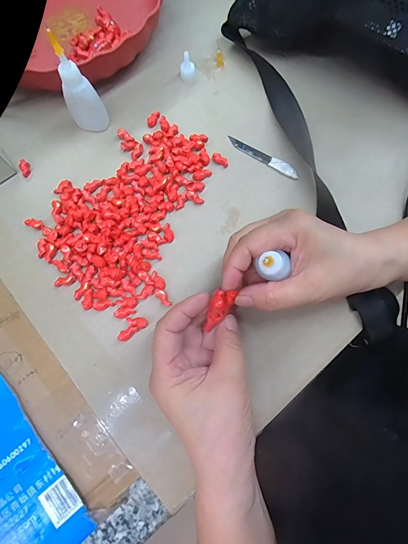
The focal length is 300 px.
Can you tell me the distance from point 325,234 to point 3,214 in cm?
29.3

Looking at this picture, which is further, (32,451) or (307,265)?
(32,451)

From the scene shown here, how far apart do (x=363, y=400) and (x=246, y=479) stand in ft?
0.380

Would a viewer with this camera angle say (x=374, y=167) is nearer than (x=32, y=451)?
No

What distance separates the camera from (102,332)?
26.2cm

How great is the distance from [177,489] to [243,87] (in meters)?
0.389

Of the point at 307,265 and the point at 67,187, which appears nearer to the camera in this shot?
the point at 307,265

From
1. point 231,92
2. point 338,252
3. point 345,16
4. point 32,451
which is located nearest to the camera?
point 338,252

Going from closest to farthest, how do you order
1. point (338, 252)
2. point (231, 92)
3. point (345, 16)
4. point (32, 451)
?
point (338, 252) < point (32, 451) < point (345, 16) < point (231, 92)

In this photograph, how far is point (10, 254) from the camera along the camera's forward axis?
0.281m

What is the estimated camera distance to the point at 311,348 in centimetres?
26.5

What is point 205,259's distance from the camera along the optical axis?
281 millimetres

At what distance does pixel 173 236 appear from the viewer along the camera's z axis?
279mm

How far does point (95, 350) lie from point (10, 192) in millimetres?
181

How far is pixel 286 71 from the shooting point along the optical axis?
306 mm

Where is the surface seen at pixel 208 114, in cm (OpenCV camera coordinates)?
(0.5, -17.1, 32.8)

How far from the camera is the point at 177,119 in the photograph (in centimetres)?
32.8

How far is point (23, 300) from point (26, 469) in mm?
135

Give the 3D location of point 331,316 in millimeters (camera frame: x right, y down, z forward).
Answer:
(114, 39, 269)

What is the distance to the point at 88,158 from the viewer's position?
0.311 metres

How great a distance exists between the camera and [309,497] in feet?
0.667

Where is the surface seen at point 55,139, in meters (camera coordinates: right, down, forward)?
(-0.155, -0.139, 0.315)

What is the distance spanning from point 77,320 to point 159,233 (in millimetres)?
107
